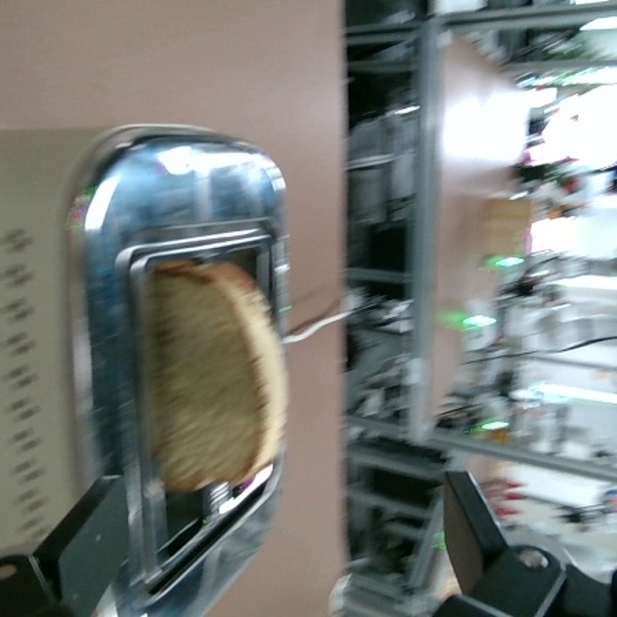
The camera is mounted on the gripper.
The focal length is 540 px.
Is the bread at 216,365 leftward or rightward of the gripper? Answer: Left
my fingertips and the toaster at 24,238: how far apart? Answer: Roughly 0.124 m
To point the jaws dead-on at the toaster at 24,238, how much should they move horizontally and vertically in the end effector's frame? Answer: 0.094 m to the left, 0.074 m up
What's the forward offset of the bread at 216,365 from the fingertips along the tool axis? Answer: Roughly 0.062 m
